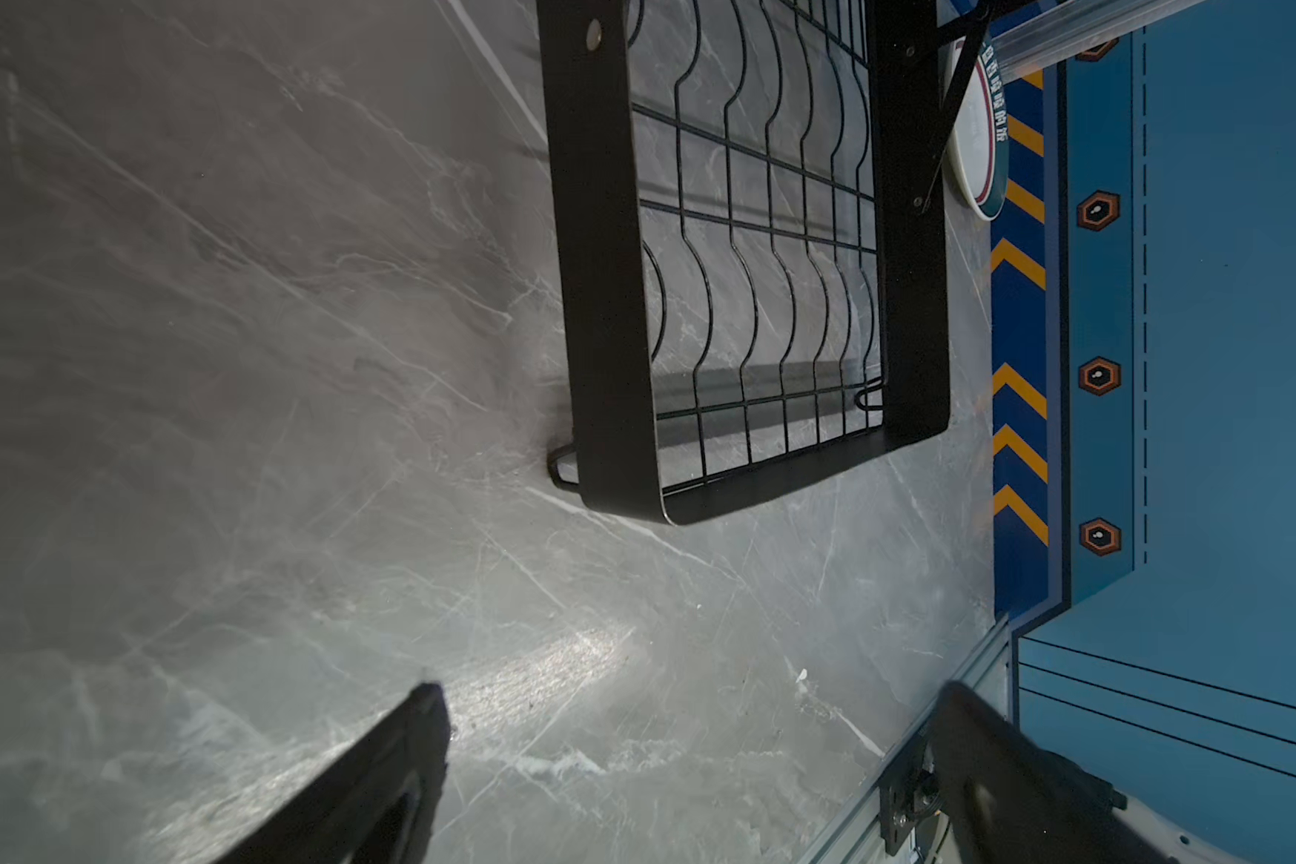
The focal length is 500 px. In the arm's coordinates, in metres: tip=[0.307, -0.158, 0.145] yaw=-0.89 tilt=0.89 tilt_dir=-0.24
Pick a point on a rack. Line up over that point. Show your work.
Rack: pixel (607, 300)
Spot straight below the gripper: (452, 577)
Error right in the image: about 0.029 m
Error up in the image: about 0.093 m
Image right, in the arm's axes = (cos(yaw), sin(yaw)) = (cos(-0.89), sin(-0.89)) = (0.629, -0.777)
Image up, in the arm's axes = (-sin(yaw), cos(yaw)) = (0.777, 0.629)
Move = error right * image right + error up * image up = 0.029 * (0.629, -0.777) + 0.093 * (0.777, 0.629) = (0.091, 0.036) m
New position = tip + move = (0.307, -0.158) + (0.091, 0.036) = (0.398, -0.122) m
Length of the move = sqrt(0.091^2 + 0.036^2) = 0.098 m
Lined up already (within 0.02 m)? 0.098 >= 0.02, so no
